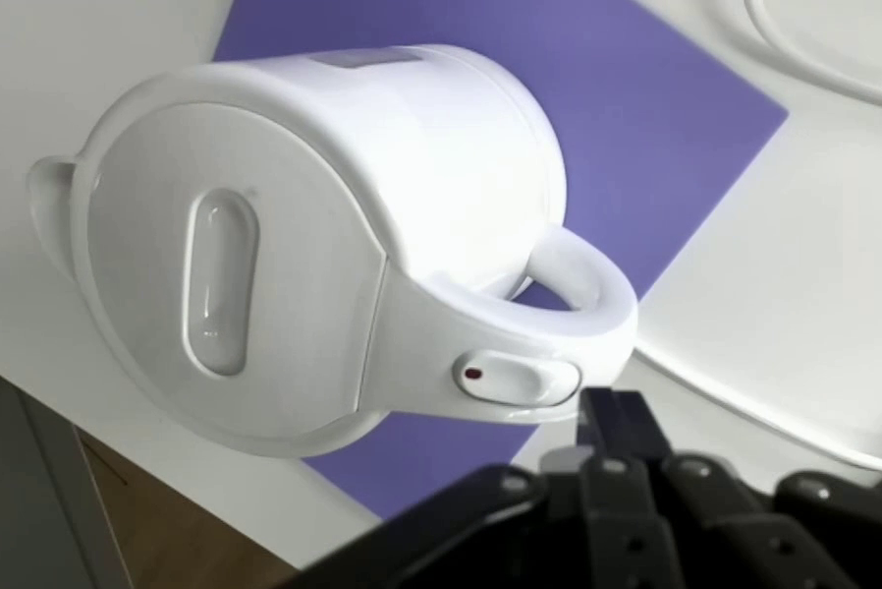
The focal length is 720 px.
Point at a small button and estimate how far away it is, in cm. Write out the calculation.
Pixel: (501, 377)
Edges: (513, 404), (520, 356)
Apparent span = sqrt((520 - 513)^2 + (404 - 356)^2) = 49 px
Real span ≈ 1.5 cm
Distance from the camera = focal length * real span / apparent span = 720 * 1.5 / 49 = 22.0 cm
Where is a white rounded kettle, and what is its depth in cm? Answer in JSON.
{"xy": [300, 212], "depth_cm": 19.9}
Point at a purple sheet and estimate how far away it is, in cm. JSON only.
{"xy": [662, 121], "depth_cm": 33.0}
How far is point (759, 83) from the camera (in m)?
0.312
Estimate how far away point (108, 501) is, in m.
1.729
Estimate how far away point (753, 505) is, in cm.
11.3
